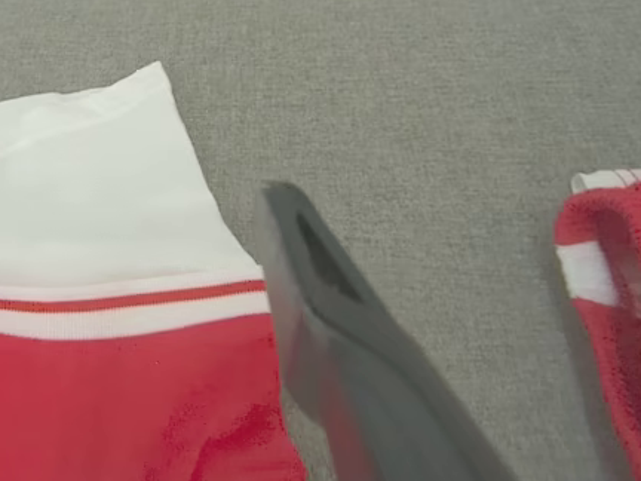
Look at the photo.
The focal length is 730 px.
Prompt: Which object has the greater depth, the spot at (107, 434) or the spot at (278, 80)?
Response: spot at (278, 80)

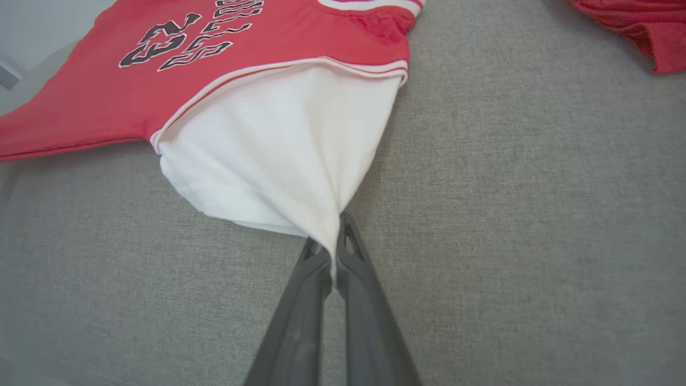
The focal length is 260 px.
Prompt: Which object has the greater depth, the spot at (228, 53) or the spot at (270, 169)?
Response: spot at (228, 53)

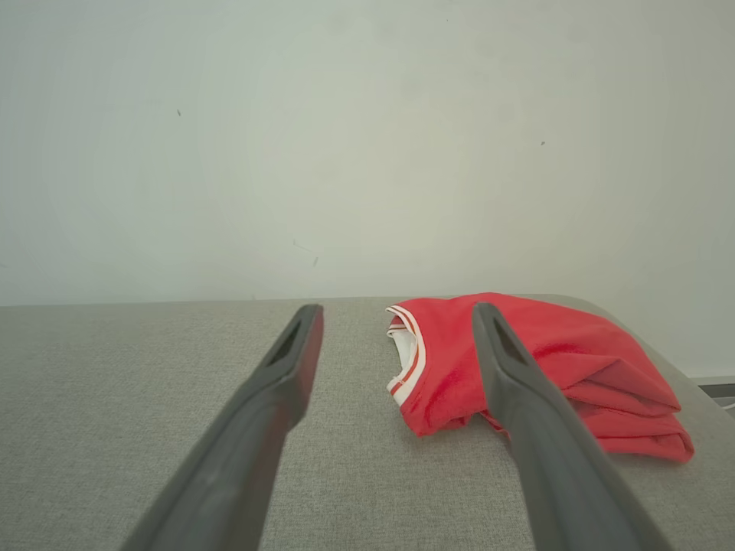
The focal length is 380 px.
Prompt: Which object has the greater depth, the spot at (353, 360) or the spot at (378, 396)?
Response: spot at (353, 360)

